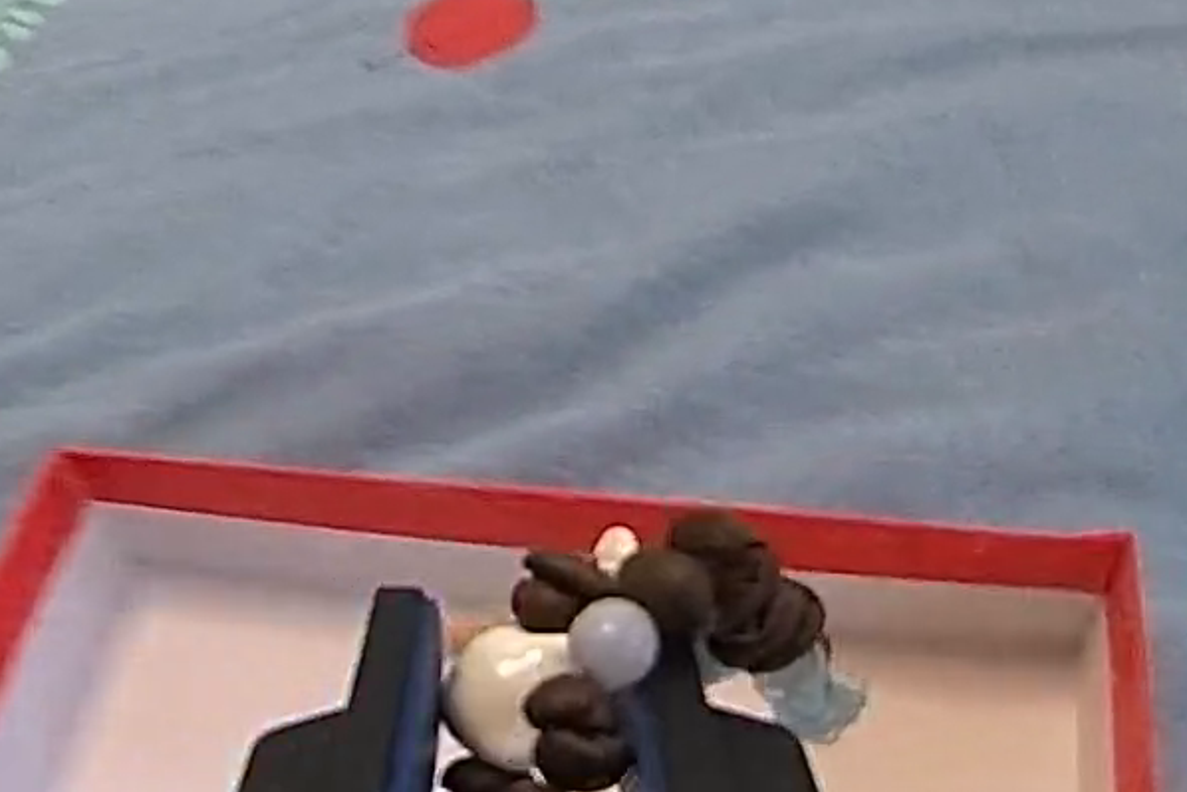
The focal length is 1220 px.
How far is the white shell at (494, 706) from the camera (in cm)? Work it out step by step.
True span ~ 1.3 cm
Opposite edges: (476, 754), (524, 630)
Span in the image = sqrt((524 - 476)**2 + (754 - 630)**2) = 133 px
Distance = focal length * true span / span in the image = 1220 * 1.3 / 133 = 11.9 cm
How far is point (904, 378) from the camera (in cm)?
26.2
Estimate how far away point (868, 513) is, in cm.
23.9
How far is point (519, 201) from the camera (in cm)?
32.3
